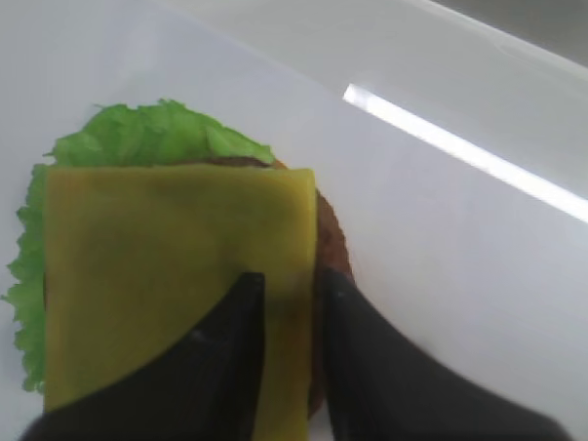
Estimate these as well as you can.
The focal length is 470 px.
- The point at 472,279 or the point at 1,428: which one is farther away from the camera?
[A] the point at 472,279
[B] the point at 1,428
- [B]
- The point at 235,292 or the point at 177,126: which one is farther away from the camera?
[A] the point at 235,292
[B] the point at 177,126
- [B]
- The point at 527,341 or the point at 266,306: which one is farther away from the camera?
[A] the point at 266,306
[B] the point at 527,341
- [B]
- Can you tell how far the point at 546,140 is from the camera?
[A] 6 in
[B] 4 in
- [A]
